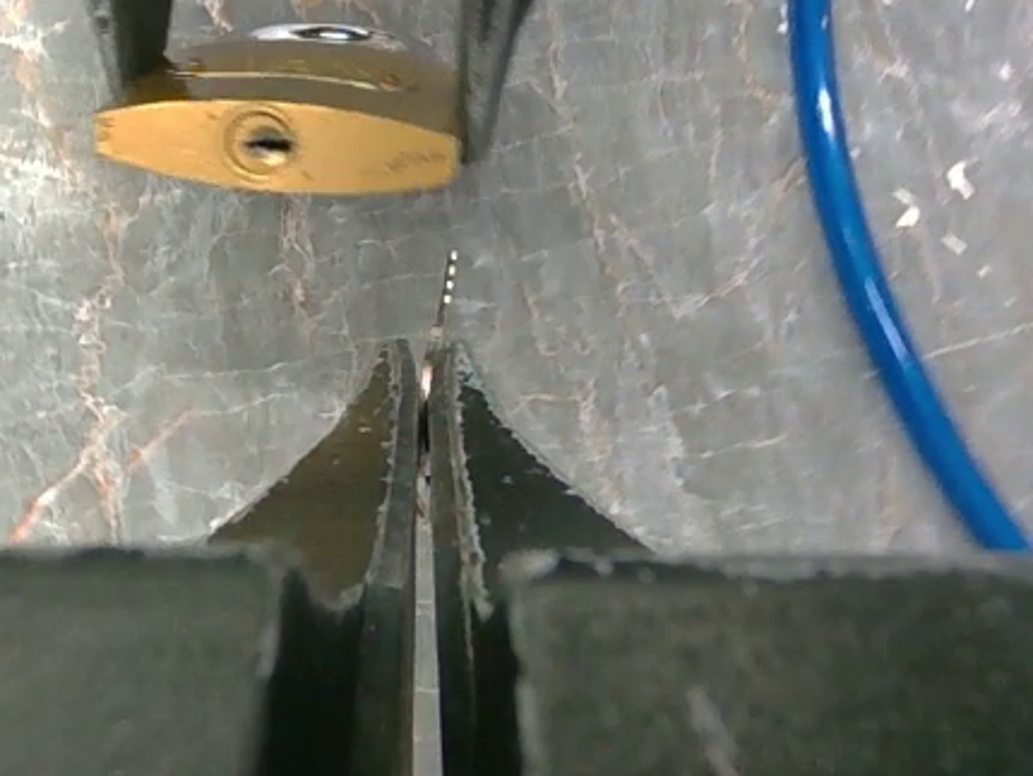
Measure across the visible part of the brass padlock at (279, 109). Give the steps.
Real span ≈ 6.4 cm
Endpoints: (109, 109), (455, 109)
Span in the image = 455 − 109 = 346 px
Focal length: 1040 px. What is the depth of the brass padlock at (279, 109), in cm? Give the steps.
Distance = focal length × real span ÷ span in the image = 1040 × 6.4 ÷ 346 = 19.2 cm
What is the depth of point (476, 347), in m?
0.286
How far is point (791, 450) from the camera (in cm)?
30.0
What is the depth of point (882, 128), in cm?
33.3
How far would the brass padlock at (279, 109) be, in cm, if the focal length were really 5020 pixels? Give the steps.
Distance = focal length × real span ÷ span in the image = 5020 × 6.4 ÷ 346 = 92.9 cm
